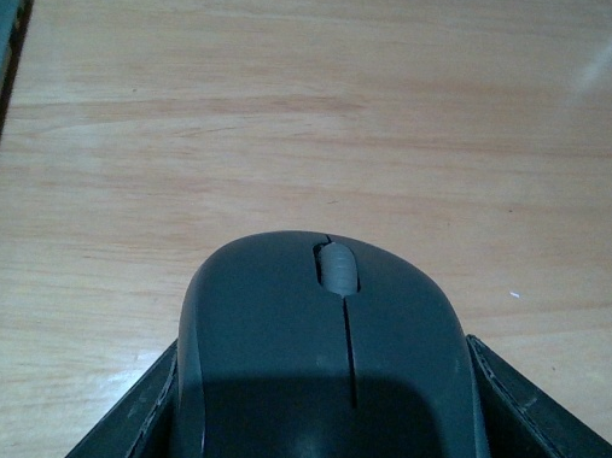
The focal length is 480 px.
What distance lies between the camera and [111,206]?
0.471 ft

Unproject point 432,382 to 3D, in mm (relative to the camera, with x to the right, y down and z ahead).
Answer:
(21, 26, 80)

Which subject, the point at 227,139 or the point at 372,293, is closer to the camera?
the point at 372,293

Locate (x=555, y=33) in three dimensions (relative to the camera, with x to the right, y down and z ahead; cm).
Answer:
(13.6, -10.7, 27.2)

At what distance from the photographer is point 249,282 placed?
91 mm

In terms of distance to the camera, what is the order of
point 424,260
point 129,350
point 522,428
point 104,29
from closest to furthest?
point 522,428
point 129,350
point 424,260
point 104,29

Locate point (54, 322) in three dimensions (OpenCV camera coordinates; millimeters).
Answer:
(-63, 24, 117)

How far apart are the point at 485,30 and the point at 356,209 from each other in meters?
0.158

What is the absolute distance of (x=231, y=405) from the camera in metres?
0.073

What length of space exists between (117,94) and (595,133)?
202 millimetres

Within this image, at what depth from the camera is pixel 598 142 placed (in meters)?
0.214

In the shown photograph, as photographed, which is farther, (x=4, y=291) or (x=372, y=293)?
(x=4, y=291)

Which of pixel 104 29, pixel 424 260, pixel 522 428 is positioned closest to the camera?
pixel 522 428

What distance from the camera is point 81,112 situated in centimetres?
16.7

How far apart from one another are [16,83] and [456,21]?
21.3cm

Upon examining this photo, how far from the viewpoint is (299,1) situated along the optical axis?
243 mm

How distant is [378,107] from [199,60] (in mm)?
76

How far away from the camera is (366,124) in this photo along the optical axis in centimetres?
19.2

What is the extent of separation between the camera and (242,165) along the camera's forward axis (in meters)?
0.166

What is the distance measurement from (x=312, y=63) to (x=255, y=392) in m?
0.170

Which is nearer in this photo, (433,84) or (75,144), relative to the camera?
(75,144)

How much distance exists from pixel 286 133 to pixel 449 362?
4.61 inches

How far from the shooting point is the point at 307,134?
0.599 feet
